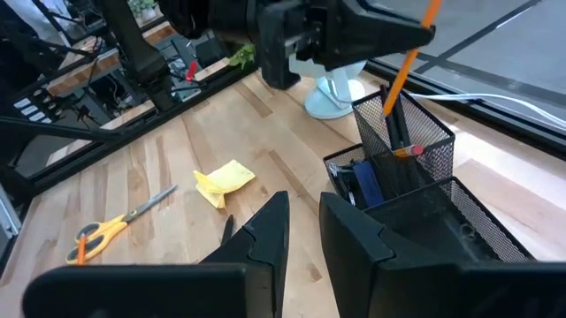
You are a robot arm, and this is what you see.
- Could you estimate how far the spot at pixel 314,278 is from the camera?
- 29.5 centimeters.
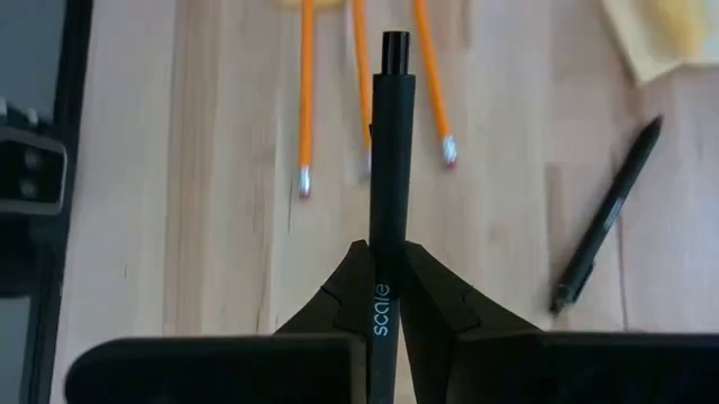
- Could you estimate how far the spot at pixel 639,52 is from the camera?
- 23.0 centimeters.
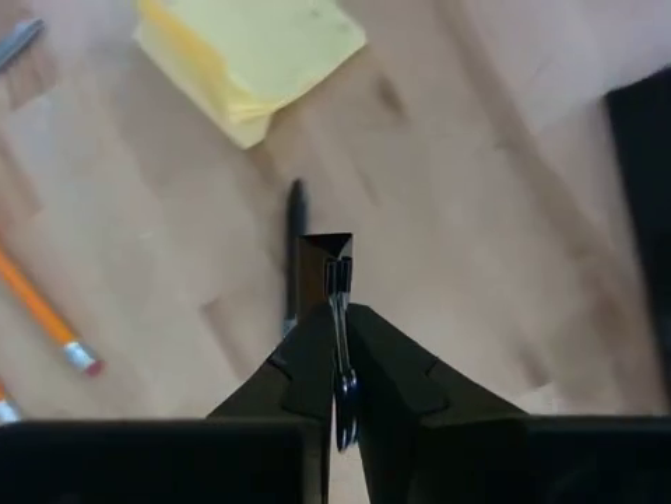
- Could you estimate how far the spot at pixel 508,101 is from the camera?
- 21.2 centimeters.
